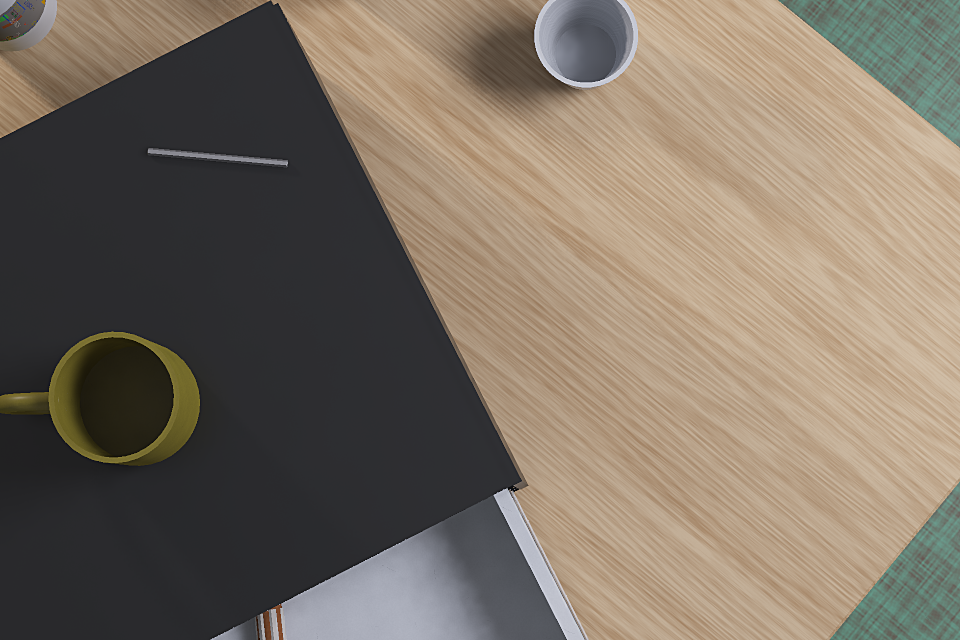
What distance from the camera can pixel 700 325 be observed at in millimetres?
1875

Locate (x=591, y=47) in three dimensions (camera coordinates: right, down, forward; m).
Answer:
(0.074, -0.181, 1.886)

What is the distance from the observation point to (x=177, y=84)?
5.385 ft

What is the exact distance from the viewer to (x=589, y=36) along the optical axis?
1.887m

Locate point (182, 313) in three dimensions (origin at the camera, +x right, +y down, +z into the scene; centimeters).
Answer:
(-17.1, -0.4, 163.2)

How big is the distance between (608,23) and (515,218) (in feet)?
0.467

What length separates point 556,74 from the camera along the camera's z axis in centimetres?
181.2

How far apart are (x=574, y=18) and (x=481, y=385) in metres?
0.249

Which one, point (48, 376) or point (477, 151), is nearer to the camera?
point (48, 376)

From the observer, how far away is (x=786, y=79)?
188.5 centimetres

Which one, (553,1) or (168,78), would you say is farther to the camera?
(553,1)

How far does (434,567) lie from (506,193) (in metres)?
0.302

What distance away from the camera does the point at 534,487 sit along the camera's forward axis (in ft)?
6.140

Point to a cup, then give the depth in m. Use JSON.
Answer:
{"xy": [586, 40], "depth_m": 1.887}

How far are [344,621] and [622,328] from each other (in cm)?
30.6

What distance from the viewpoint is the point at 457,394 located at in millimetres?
1624

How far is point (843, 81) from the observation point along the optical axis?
1.884 metres
